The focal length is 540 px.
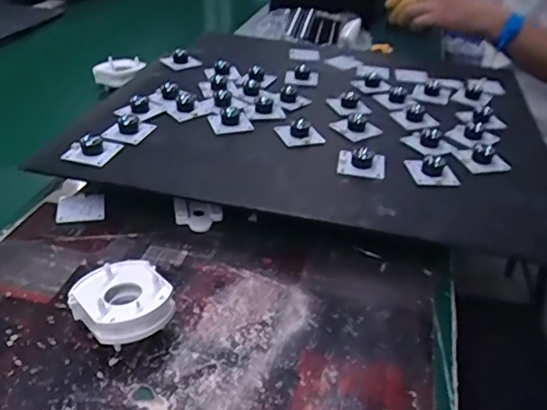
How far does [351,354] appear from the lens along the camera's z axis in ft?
1.260

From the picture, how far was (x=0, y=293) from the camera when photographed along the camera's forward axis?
416 millimetres

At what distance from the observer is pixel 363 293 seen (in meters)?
0.435

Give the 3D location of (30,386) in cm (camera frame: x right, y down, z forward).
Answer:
(-15.7, 11.8, 35.0)

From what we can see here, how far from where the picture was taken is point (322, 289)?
43.7 centimetres

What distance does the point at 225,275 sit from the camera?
0.448 metres

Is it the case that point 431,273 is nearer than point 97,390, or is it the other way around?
point 97,390

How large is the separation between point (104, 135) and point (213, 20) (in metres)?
2.067

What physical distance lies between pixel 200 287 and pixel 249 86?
0.319m

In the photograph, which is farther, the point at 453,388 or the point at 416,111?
the point at 416,111

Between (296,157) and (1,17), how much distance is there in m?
0.744

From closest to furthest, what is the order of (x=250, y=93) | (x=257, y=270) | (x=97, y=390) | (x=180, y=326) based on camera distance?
(x=97, y=390) < (x=180, y=326) < (x=257, y=270) < (x=250, y=93)

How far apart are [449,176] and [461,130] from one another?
10.9 cm

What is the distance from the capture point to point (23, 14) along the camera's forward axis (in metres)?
1.044

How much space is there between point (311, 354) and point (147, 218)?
8.36 inches

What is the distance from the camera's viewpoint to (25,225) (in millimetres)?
493

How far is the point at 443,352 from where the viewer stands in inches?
15.48

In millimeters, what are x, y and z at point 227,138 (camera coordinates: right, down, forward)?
(-49, -70, 569)

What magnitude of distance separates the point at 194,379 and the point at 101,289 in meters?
0.093

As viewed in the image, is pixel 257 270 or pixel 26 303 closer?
pixel 26 303

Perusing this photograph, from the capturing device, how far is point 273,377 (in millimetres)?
365

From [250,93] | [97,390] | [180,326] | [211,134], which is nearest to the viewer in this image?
[97,390]

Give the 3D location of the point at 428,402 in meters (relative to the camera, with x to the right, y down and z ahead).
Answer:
(0.102, 0.129, 0.355)
